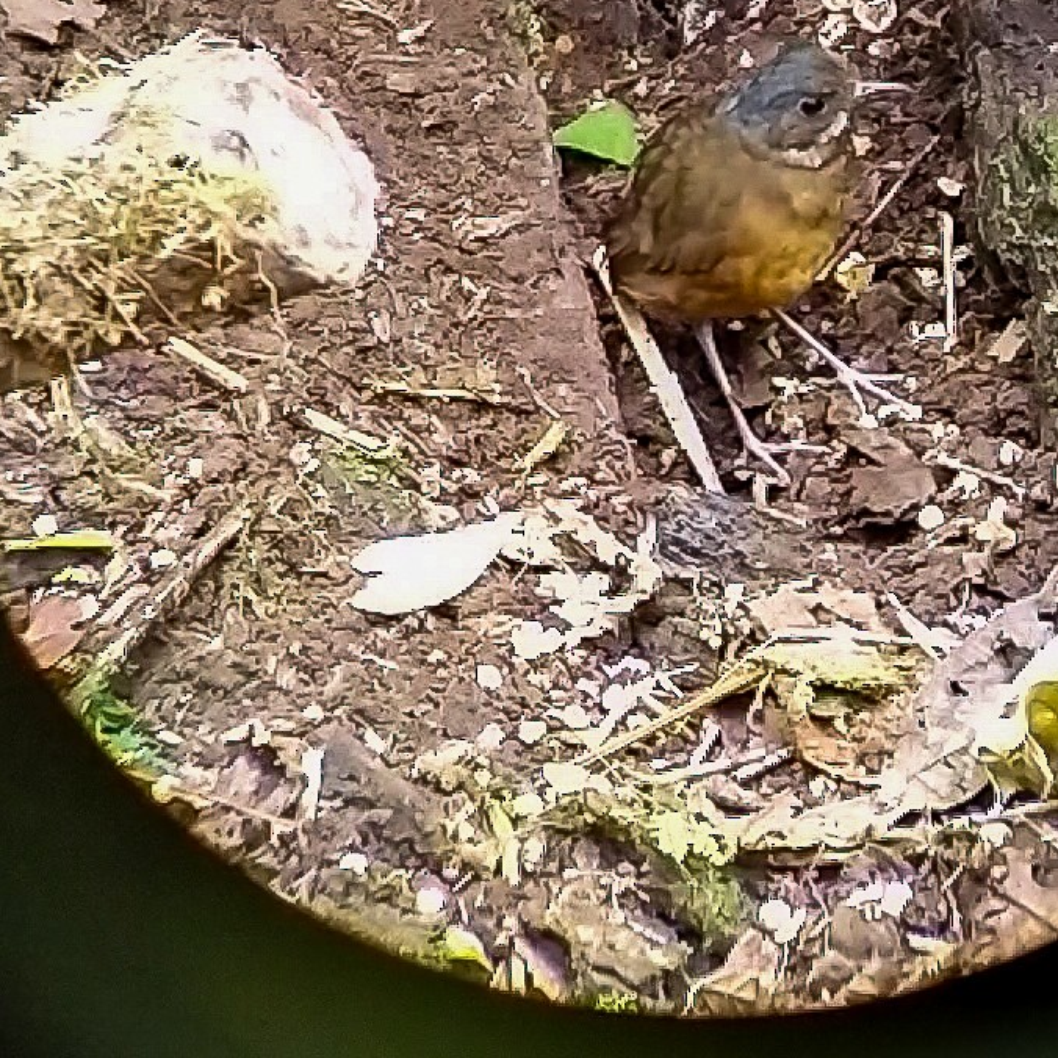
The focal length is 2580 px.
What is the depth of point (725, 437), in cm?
107.3
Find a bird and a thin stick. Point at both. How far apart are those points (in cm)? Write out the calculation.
Bird: pixel (745, 212), depth ≈ 103.9 cm
Thin stick: pixel (662, 384), depth ≈ 107.4 cm
Gap across the image ≈ 7.9 cm
Depth gap = 107.4 − 103.9 = 3.5 cm
Straight-line distance = √(gap across the image² + depth gap²) = √(7.9² + 3.5²) = 8.6 cm
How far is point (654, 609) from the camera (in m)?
1.040
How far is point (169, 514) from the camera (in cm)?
100.8
